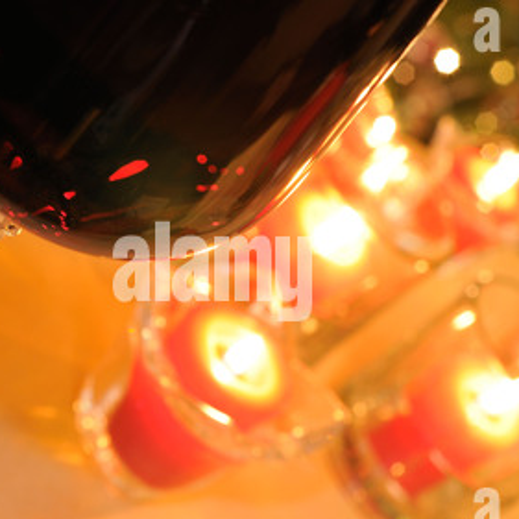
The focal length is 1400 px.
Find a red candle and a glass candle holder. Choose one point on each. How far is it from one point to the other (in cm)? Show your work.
Red candle: pixel (209, 386), depth ≈ 42.8 cm
Glass candle holder: pixel (200, 398), depth ≈ 42.3 cm
Offset across the image ≈ 0.4 cm
Depth offset = 42.8 - 42.3 = 0.5 cm
Straight-line distance = sqrt(offset across the image^2 + depth offset^2) = sqrt(0.4^2 + 0.5^2) = 0.6 cm
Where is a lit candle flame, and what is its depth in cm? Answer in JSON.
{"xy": [505, 396], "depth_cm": 48.4}
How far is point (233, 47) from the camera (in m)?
0.288
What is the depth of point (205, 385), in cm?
42.7
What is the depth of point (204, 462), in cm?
42.1
